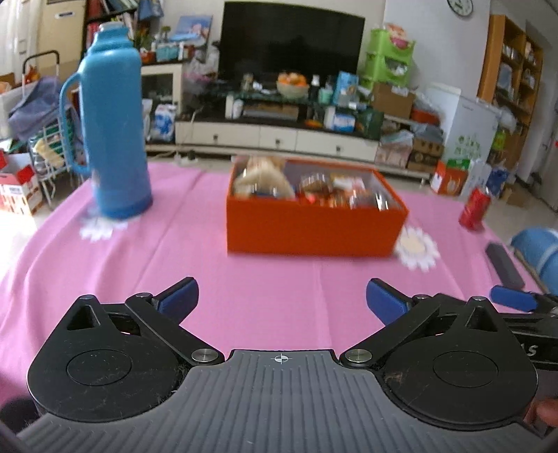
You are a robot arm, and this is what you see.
Less than 70 cm between the lens and the dark flat bar at pixel 505,265? True or false?

true

Please determine how far apart the white flower coaster at pixel 417,248 and the dark flat bar at pixel 505,265 are.

about 22.3 cm

the orange box at pixel 314,230 or the spot at 211,124 nearer to camera

the orange box at pixel 314,230

Is the red can at pixel 475,209 farther from the camera than the tall blue thermos at pixel 111,122, or is it the other way around?

the red can

What's the camera depth reading for the spot at 393,31?

about 144.4 cm

What's the depth to the white flower coaster at pixel 417,248?

about 46.0 cm

Which has the larger depth value, the spot at 293,124 or the pink tablecloth at pixel 244,279?

the spot at 293,124

